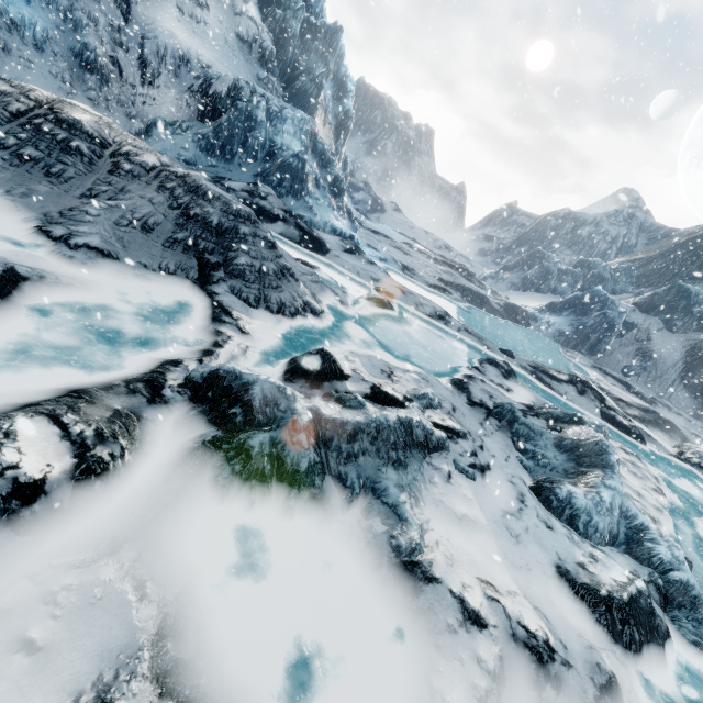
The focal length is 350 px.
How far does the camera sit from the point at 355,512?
4.17 m

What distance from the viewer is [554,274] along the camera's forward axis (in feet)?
148

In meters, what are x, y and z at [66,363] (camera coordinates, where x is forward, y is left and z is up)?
(4.30, 3.49, -0.14)

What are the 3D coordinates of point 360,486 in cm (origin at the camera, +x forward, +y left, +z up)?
(442, -12, -169)

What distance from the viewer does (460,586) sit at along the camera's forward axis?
150 inches

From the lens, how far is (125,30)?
18016 mm

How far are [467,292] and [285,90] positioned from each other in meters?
25.1

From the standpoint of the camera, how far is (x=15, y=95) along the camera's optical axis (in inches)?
320

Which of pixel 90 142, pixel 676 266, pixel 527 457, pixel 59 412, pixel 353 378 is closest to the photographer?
pixel 59 412

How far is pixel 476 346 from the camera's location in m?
14.9

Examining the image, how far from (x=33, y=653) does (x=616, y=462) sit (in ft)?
28.4

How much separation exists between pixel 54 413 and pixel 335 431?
2.94 metres

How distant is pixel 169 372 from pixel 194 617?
2.68 metres

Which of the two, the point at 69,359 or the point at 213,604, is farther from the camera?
the point at 69,359

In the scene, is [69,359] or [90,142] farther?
[90,142]

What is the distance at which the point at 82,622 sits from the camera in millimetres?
2307

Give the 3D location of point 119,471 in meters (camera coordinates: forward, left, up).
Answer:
(3.23, 2.13, -1.10)

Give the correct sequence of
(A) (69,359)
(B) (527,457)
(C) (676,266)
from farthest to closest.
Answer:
(C) (676,266), (B) (527,457), (A) (69,359)

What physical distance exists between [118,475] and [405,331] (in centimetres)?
1027

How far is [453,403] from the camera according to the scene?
26.3 feet

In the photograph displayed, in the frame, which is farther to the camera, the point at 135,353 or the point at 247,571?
the point at 135,353

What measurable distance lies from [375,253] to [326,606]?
70.0ft

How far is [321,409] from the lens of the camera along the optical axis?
4.82 m
